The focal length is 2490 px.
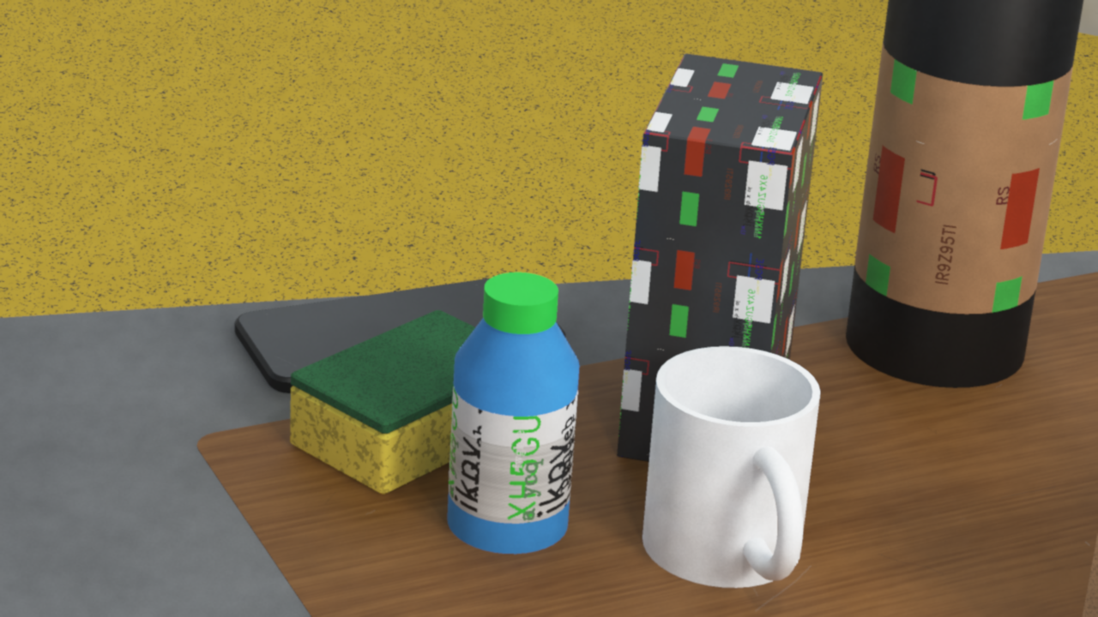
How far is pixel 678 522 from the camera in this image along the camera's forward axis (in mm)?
1019

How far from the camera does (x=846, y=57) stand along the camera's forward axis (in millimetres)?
4198

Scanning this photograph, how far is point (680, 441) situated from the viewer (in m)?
1.003

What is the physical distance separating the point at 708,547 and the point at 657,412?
0.193ft

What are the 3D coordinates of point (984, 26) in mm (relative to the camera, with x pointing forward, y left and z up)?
(1105, -193, 125)

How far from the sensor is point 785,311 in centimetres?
111.2

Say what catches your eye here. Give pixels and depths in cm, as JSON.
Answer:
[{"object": "mug", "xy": [728, 468], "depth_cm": 99.8}, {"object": "sponge", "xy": [382, 403], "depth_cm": 106.9}]

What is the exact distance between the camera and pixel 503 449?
101.4 cm

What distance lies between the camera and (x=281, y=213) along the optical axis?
3.524 metres

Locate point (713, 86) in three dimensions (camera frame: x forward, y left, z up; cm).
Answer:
(108.9, -7.2, 9.7)

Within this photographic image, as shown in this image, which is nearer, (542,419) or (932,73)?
(542,419)

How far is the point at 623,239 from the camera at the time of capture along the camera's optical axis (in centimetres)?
351.4

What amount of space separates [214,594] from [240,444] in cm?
11.8

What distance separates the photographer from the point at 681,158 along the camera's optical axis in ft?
3.416

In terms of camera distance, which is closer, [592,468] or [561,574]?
[561,574]

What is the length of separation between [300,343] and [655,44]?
3079mm

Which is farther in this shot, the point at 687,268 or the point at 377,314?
the point at 377,314

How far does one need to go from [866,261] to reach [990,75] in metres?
0.120
